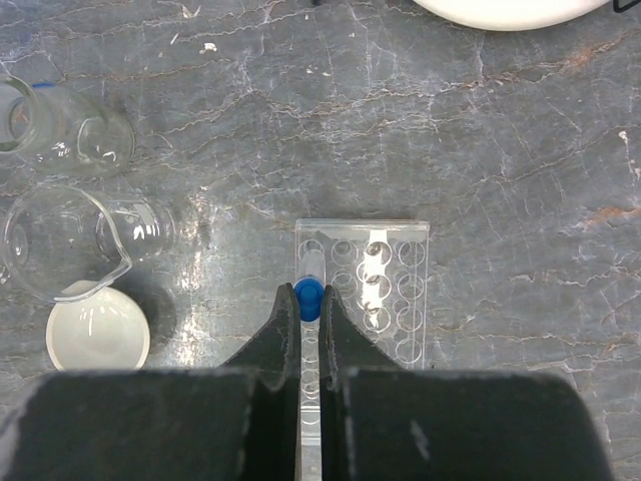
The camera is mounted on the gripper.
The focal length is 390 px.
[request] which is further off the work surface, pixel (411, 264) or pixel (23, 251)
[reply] pixel (23, 251)
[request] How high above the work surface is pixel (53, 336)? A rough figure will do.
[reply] approximately 2cm
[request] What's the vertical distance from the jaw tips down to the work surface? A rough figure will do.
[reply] approximately 11cm
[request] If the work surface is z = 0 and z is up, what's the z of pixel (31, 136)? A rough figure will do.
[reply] approximately 8cm
